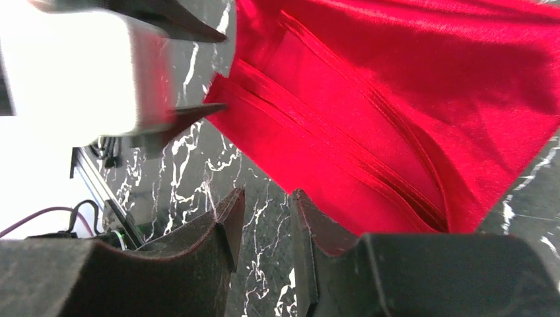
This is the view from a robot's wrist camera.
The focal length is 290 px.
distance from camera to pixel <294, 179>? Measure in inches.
9.4 inches
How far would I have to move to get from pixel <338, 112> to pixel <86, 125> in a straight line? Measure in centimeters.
15.8 centimeters
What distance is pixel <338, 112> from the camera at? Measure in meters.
0.211 meters
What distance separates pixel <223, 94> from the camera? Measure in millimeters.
269 millimeters
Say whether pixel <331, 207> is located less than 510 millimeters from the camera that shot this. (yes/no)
yes
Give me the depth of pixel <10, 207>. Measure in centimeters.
60.1 centimeters
